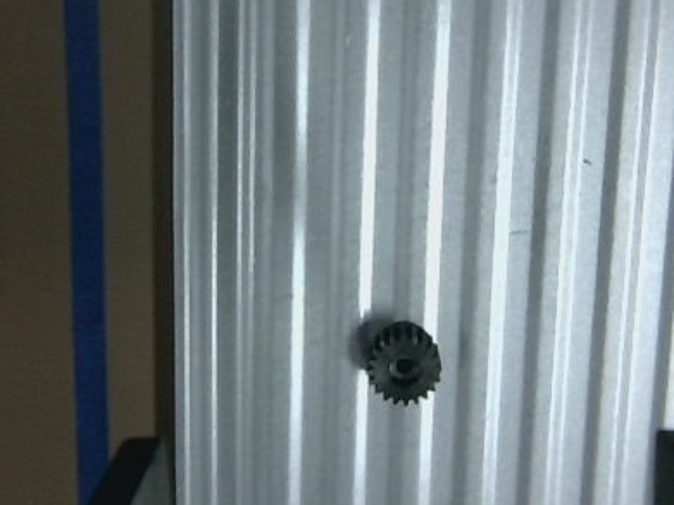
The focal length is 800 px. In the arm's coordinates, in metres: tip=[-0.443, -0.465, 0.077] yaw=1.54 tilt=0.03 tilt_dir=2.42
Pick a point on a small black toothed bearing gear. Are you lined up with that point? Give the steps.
Small black toothed bearing gear: pixel (402, 362)
Going straight down, the gripper lands at: (382, 339)
Offset right in the picture ~ 0.006 m
Offset up in the picture ~ -0.008 m
Picture right, in the arm's axes = (cos(yaw), sin(yaw)) = (cos(1.54), sin(1.54)) = (0.031, 1.000)
Picture up, in the arm's axes = (-sin(yaw), cos(yaw)) = (-1.000, 0.031)
Move = offset right * picture right + offset up * picture up = 0.006 * (0.031, 1.000) + (-0.008) * (-1.000, 0.031) = (0.008, 0.006) m
New position = tip + move = (-0.443, -0.465) + (0.008, 0.006) = (-0.435, -0.459) m
Distance to move = sqrt(0.008**2 + 0.006**2) = 0.010 m
Lined up (within 0.02 m)? 0.010 < 0.02, so yes
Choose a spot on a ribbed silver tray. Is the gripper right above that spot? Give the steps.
Ribbed silver tray: pixel (536, 38)
Going straight down, the gripper lands at: (382, 339)
Offset right in the picture ~ 0.046 m
Offset up in the picture ~ 0.086 m
Picture right, in the arm's axes = (cos(yaw), sin(yaw)) = (cos(1.54), sin(1.54)) = (0.031, 1.000)
Picture up, in the arm's axes = (-sin(yaw), cos(yaw)) = (-1.000, 0.031)
Move = offset right * picture right + offset up * picture up = 0.046 * (0.031, 1.000) + 0.086 * (-1.000, 0.031) = (-0.085, 0.049) m
New position = tip + move = (-0.443, -0.465) + (-0.085, 0.049) = (-0.528, -0.416) m
Distance to move = sqrt((-0.085)**2 + 0.049**2) = 0.098 m
Lined up (within 0.02 m)? 0.098 >= 0.02, so no
